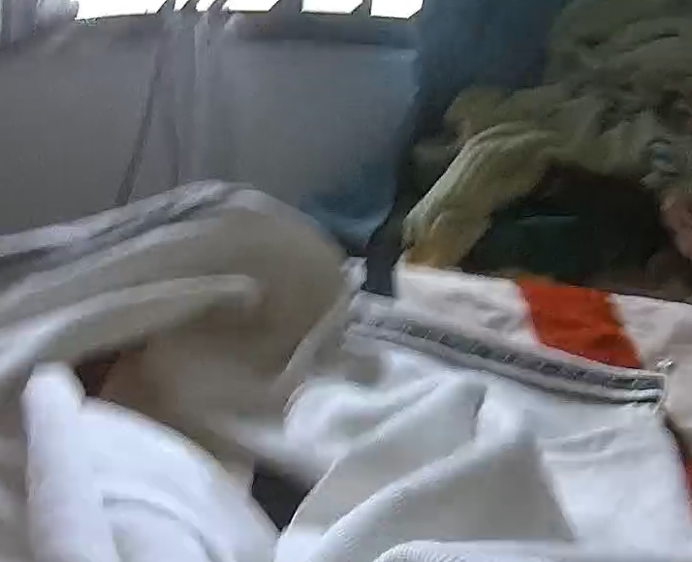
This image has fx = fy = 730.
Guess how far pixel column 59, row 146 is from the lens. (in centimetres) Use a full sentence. From the lens, pixel column 59, row 146 is about 183.7 centimetres away.
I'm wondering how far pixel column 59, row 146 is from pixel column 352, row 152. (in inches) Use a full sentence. The estimated distance from pixel column 59, row 146 to pixel column 352, row 152 is 30.9 inches.
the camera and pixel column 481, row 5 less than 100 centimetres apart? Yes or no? no
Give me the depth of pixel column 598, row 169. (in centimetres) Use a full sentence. The camera sees pixel column 598, row 169 at a depth of 153.4 centimetres.
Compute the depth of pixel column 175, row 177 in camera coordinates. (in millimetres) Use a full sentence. The camera is separated from pixel column 175, row 177 by 1807 millimetres.
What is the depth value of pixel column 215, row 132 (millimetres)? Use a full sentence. The distance between the lens and pixel column 215, row 132 is 1870 millimetres.
